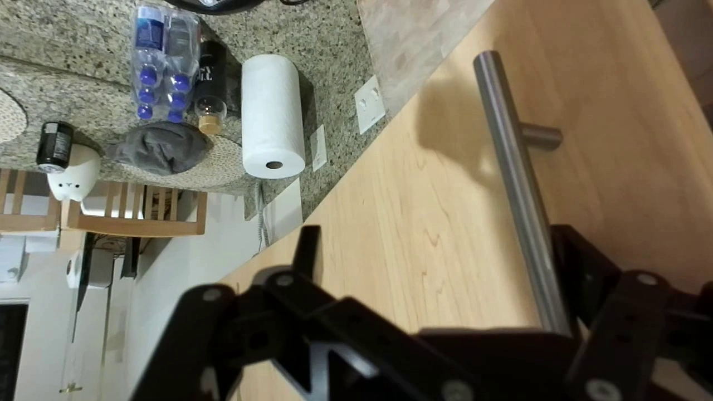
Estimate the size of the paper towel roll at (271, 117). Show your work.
Physical size ~ 32.1 cm
Endpoints: (269, 55), (274, 178)
Apparent size = sqrt((274 - 269)**2 + (178 - 55)**2) = 123 px
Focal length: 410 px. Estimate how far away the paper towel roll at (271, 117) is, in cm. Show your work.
Depth = focal length * physical size / apparent size = 410 * 32.1 / 123 = 107.0 cm
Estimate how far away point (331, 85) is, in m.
1.114
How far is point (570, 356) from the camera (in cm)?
8.8
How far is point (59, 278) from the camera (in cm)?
362.0
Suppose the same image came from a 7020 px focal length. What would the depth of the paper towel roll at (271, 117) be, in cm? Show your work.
Depth = focal length * physical size / apparent size = 7020 * 32.1 / 123 = 1832.0 cm
